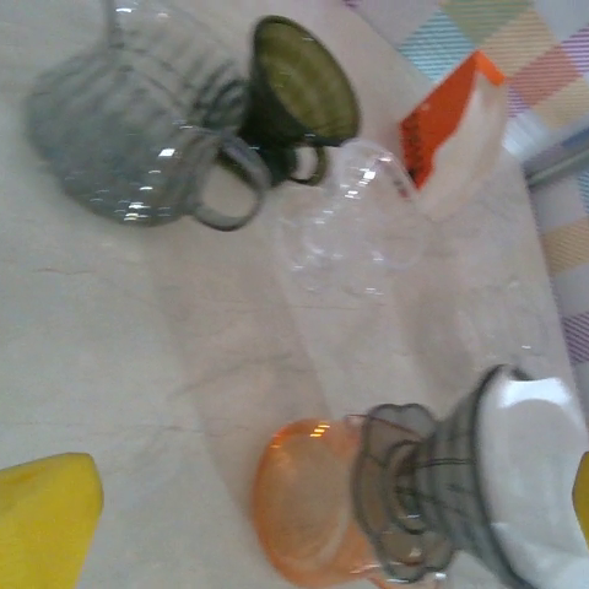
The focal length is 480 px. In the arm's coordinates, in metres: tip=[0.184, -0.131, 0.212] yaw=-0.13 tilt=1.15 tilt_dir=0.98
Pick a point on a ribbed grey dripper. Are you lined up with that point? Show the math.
Ribbed grey dripper: pixel (431, 497)
Spot straight below the gripper: (23, 525)
Offset right in the image ≈ 0.137 m
Offset up in the image ≈ 0.012 m
Image right, in the arm's axes = (cos(yaw), sin(yaw)) = (cos(-0.13), sin(-0.13)) = (0.992, -0.130)
Image up, in the arm's axes = (-sin(yaw), cos(yaw)) = (0.130, 0.992)
Move = offset right × image right + offset up × image up = 0.137 × (0.992, -0.130) + 0.012 × (0.130, 0.992) = (0.137, -0.006) m
New position = tip + move = (0.184, -0.131) + (0.137, -0.006) = (0.321, -0.137) m
Distance to move = √(0.137² + (-0.006)²) = 0.137 m
Lined up (within 0.02 m)? 0.137 ≥ 0.02, so no
